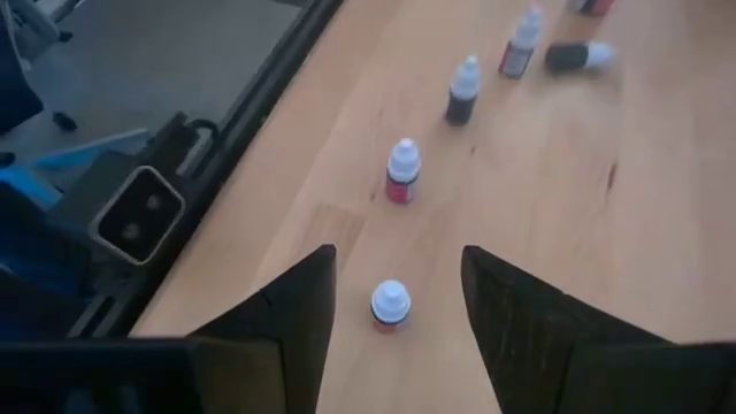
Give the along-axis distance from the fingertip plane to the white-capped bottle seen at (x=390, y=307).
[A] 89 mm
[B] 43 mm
[B]
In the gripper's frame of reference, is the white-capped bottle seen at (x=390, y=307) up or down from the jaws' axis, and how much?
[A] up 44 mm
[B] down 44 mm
[B]
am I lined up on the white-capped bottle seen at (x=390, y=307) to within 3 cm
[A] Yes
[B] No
[B]
